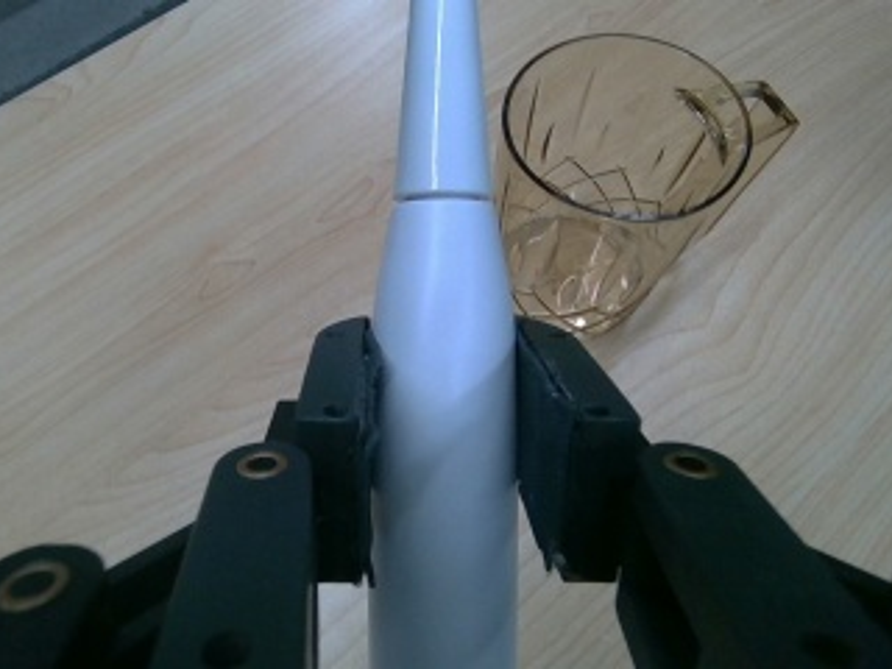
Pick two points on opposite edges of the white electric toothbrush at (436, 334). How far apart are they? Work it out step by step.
True size ≈ 2.1 cm
Endpoints: (377, 334), (511, 334)
Size in the image = 511 − 377 = 134 px
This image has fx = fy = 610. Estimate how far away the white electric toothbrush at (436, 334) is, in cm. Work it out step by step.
Depth = focal length × true size / size in the image = 610 × 2.1 / 134 = 9.6 cm
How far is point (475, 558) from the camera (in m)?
0.092
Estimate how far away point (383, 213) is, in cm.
30.3
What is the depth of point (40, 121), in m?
0.343
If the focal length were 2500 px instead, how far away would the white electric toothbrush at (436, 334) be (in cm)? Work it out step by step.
Depth = focal length × true size / size in the image = 2500 × 2.1 / 134 = 39.2 cm
